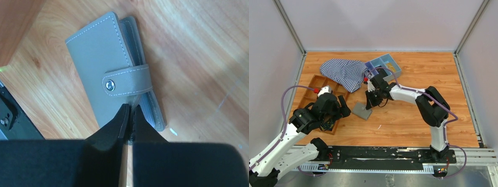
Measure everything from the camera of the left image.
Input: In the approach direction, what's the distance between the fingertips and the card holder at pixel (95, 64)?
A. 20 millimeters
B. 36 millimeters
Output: B
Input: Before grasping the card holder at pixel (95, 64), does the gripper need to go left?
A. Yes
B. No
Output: A
